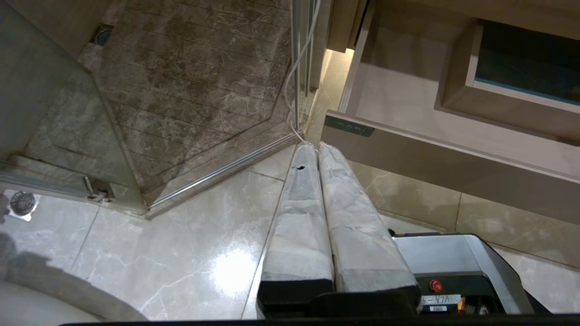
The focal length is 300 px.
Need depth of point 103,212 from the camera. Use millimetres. Estimated at 935 millimetres.
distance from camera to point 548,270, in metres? 0.940 metres.
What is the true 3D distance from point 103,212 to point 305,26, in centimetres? I get 84.3 centimetres.
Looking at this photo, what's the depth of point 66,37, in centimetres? The camera is 104.0 centimetres from point 66,37.
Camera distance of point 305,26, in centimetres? Point 305,26 sits about 53.8 centimetres away.
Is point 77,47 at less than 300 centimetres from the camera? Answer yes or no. Yes.
